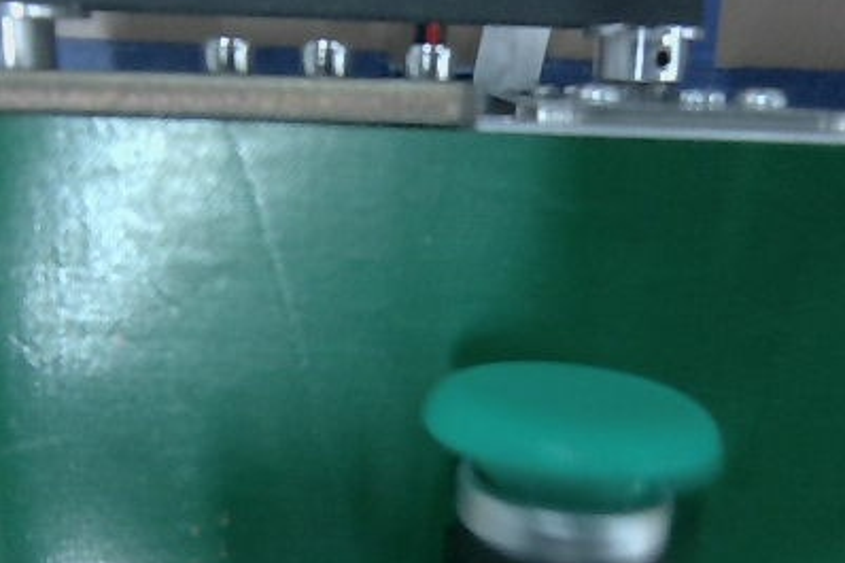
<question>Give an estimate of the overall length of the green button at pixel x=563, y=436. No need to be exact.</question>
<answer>0.04 m</answer>
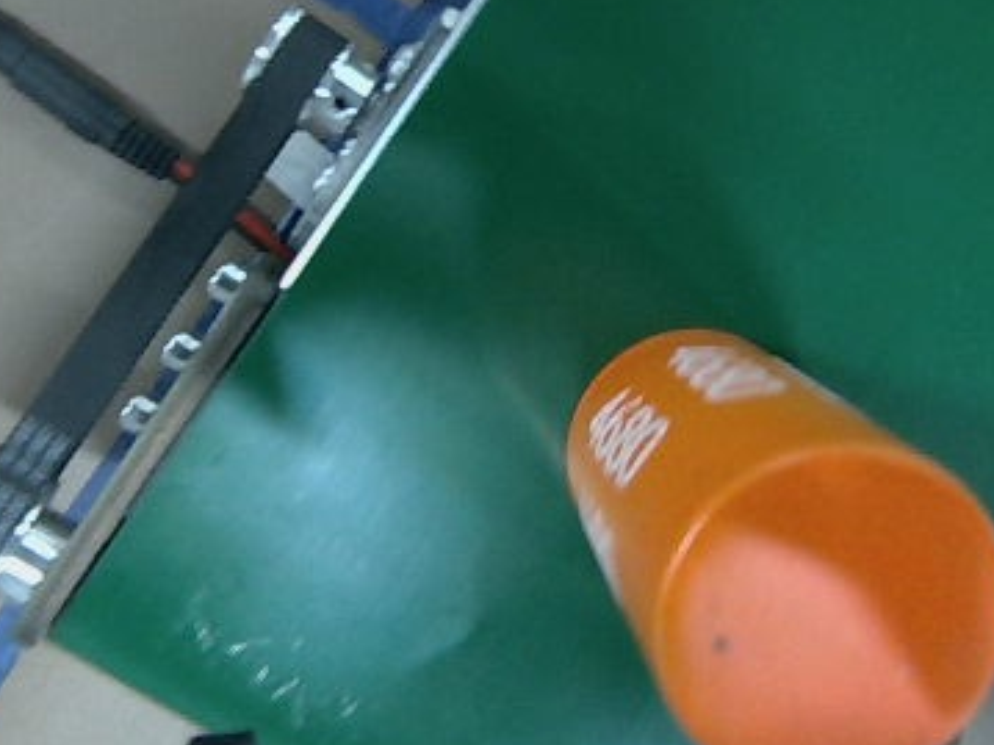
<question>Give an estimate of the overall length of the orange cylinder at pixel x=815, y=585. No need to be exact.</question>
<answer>0.08 m</answer>
